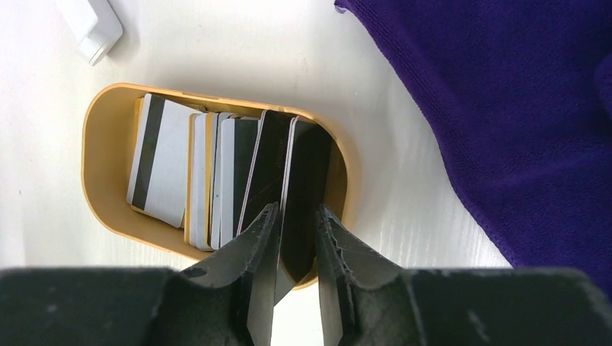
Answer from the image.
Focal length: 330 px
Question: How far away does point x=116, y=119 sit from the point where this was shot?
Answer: 23.7 centimetres

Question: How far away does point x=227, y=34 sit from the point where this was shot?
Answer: 22.5 centimetres

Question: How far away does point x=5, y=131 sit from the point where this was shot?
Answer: 31.9 centimetres

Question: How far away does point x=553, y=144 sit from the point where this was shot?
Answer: 16.4 centimetres

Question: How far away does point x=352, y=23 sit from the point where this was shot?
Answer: 19.7 centimetres

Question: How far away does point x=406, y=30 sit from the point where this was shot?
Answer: 17.7 centimetres

